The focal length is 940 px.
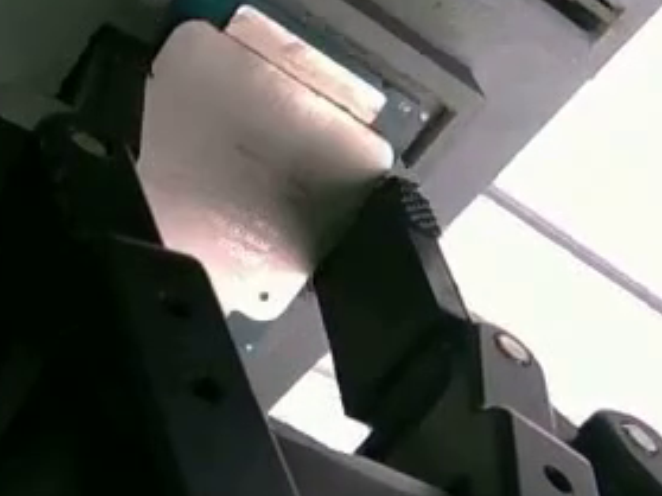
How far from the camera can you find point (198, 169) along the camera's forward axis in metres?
0.15

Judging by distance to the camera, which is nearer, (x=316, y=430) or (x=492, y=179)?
(x=492, y=179)

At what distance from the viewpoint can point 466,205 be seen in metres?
0.18

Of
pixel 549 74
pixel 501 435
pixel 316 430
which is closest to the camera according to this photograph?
pixel 501 435

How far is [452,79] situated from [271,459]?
0.10 m

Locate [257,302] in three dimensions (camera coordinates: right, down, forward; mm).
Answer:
(-13, 9, 161)

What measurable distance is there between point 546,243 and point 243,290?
7.0 cm

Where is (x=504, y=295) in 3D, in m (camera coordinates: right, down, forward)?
(0.035, 0.010, 0.204)

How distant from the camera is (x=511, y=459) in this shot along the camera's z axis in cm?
10.1

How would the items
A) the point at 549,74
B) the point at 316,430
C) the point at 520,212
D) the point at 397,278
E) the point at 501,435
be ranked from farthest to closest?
the point at 316,430 → the point at 520,212 → the point at 549,74 → the point at 397,278 → the point at 501,435

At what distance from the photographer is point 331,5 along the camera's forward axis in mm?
148

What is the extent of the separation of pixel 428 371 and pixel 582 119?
7.3 cm

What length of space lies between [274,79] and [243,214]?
23 millimetres

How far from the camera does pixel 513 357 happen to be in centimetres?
12.8

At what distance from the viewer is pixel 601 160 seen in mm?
189

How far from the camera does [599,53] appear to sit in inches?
6.59

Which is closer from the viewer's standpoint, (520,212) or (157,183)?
(157,183)

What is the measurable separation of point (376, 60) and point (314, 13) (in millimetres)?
13

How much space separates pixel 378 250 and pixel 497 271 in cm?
5.7

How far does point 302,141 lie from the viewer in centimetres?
15.1

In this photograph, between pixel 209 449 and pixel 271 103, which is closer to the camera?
pixel 209 449

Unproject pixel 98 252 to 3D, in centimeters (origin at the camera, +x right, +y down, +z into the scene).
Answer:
(-2.2, 0.0, 8.9)

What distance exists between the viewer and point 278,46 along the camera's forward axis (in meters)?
0.14
